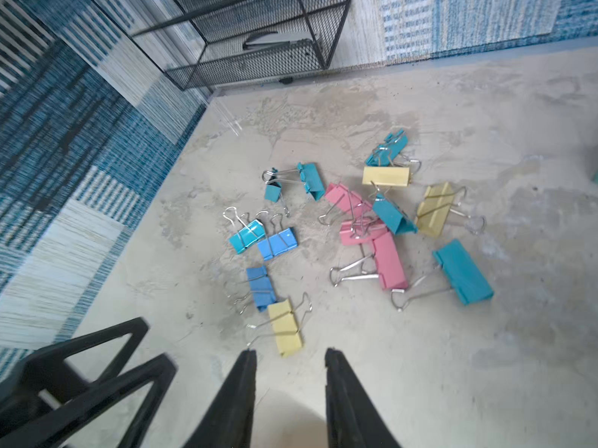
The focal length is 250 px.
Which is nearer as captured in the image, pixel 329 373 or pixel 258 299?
pixel 329 373

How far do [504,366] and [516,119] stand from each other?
23.8cm

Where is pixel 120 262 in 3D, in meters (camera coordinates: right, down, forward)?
(-0.346, 0.070, 0.479)

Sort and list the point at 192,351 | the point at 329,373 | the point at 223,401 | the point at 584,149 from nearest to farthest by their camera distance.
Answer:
the point at 223,401, the point at 329,373, the point at 584,149, the point at 192,351

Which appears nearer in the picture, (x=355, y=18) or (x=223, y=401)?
(x=223, y=401)

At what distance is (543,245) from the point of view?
0.754 feet

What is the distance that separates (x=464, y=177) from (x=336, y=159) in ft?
0.520

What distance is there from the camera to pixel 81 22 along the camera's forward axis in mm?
433

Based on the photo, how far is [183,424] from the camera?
11.49 inches

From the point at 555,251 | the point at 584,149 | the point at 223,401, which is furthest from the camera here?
the point at 584,149

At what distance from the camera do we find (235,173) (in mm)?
451

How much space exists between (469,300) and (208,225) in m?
0.363

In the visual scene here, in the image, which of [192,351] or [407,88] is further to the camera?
[407,88]

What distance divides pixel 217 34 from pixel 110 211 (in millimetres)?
402

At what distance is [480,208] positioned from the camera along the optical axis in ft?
0.863

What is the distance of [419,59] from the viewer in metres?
0.407

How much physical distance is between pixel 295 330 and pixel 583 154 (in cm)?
32.0

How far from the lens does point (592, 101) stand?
26.4 cm

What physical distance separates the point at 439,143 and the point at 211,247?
0.342 m

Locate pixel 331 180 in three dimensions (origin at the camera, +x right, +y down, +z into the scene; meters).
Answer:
(0.044, -0.056, 0.355)

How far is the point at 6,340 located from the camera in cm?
42.1

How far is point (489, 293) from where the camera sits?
0.711ft

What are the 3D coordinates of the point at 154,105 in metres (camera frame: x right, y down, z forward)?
(-0.324, -0.246, 0.554)
